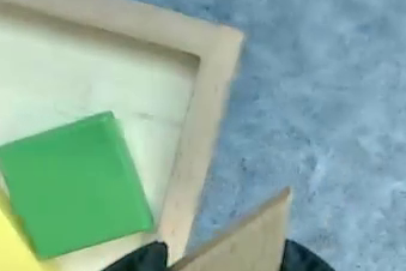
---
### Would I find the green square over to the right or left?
left

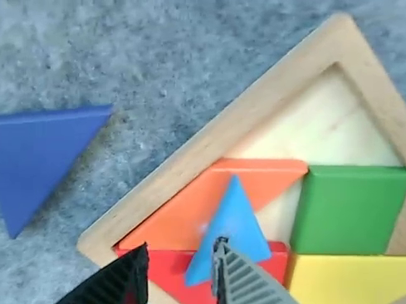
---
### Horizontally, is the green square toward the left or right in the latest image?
right

